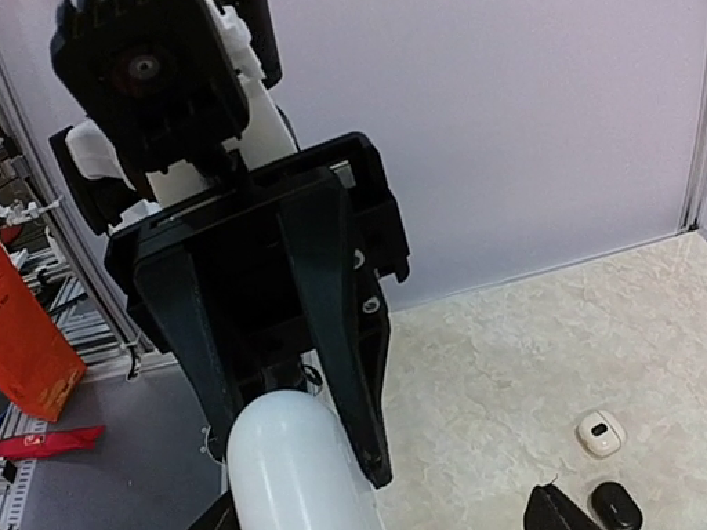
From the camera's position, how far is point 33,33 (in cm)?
43.9

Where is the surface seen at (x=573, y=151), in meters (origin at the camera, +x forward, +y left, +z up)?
(0.632, -0.324, 0.171)

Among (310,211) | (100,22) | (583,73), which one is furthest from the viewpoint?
(583,73)

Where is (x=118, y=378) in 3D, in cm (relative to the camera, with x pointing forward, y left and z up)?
(68.9, 38.6, -18.2)

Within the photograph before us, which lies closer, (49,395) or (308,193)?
(308,193)

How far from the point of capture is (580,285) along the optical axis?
656 mm

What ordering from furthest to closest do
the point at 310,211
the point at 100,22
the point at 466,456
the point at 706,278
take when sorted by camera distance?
the point at 706,278 → the point at 466,456 → the point at 310,211 → the point at 100,22

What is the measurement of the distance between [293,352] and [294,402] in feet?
0.25

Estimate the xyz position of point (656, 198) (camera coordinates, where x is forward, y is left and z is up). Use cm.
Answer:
(70.4, -53.1, 12.1)

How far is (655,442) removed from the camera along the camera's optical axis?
43.0 cm

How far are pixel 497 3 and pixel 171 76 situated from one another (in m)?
0.53

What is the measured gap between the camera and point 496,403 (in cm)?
53.1

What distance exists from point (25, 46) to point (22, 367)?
45.1 cm

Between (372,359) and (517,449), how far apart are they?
0.41 metres

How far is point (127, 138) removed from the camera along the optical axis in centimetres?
10.6

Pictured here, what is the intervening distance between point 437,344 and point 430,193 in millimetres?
207

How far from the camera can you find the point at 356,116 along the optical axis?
0.56 meters

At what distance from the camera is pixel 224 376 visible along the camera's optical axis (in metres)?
0.11

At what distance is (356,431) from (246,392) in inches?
2.34

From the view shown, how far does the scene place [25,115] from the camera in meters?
0.49

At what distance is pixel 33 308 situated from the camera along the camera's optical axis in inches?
23.89

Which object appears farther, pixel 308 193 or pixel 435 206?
pixel 435 206
